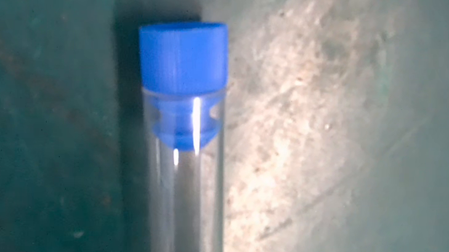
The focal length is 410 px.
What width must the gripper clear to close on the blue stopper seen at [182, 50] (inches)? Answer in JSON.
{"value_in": 0.6}
